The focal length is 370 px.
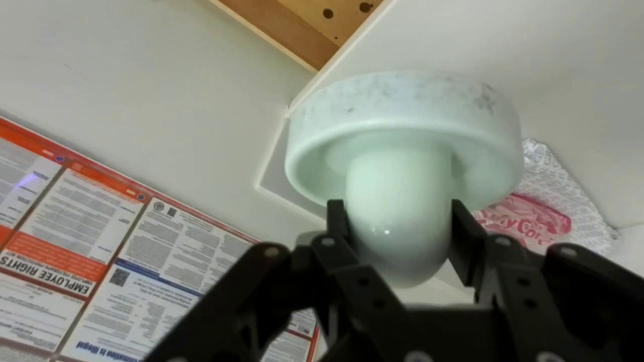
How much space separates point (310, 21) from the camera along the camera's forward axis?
68.6 cm

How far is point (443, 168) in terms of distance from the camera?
0.492ft

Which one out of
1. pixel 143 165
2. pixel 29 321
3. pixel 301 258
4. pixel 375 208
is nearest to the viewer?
pixel 301 258

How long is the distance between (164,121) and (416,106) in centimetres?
55.0

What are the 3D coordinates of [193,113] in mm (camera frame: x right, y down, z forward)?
(-217, -114, 616)

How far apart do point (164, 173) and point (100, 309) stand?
204 mm

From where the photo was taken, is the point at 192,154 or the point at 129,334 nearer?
the point at 129,334

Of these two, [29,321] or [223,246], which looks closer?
[29,321]

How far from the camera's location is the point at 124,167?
540 mm

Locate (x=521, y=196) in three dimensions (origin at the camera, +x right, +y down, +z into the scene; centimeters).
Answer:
(33.6, 2.5, 62.9)

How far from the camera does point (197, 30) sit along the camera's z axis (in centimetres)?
65.6

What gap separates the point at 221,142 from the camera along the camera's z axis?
62.7cm

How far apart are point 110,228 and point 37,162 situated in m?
0.12

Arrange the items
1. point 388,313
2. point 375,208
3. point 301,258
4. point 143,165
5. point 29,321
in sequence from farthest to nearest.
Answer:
point 143,165, point 29,321, point 375,208, point 301,258, point 388,313

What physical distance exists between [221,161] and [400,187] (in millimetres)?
516

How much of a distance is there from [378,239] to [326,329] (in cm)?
4.3

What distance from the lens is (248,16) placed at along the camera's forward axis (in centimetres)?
62.4

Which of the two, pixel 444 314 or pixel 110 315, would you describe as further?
pixel 110 315

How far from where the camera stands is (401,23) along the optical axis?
47.0 cm

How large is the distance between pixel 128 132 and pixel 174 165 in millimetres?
81

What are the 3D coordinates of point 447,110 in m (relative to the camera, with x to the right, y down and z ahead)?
(0.042, -0.024, 0.124)

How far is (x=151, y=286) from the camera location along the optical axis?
0.50m

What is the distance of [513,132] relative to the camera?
13.5cm
